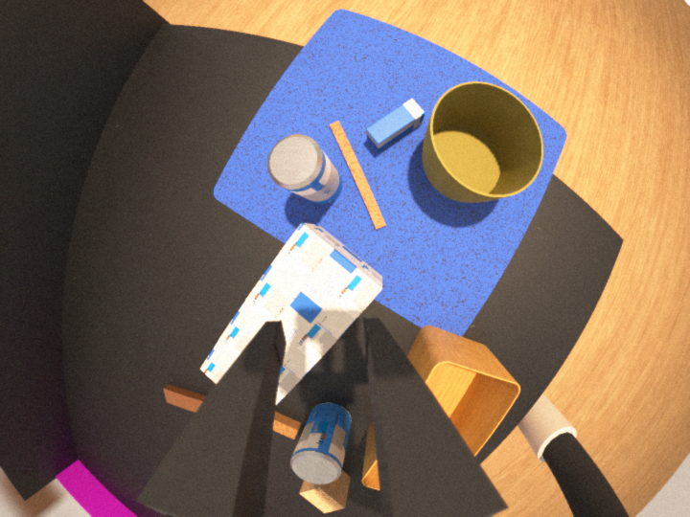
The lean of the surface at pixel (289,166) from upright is 90°.
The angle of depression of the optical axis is 81°.
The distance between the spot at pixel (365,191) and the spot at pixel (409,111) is 12.0cm.
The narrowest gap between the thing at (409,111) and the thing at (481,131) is 1.5cm.
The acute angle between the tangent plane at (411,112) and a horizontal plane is 0°.
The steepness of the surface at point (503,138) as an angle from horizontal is 85°.
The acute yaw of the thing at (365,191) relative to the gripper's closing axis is 69°.
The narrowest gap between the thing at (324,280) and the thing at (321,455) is 5.6cm.
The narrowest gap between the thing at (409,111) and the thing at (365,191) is 2.5cm.
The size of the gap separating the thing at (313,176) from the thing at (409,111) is 5.9cm.
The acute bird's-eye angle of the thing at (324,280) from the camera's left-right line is 51°.
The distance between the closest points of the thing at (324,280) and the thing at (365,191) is 4.3cm.
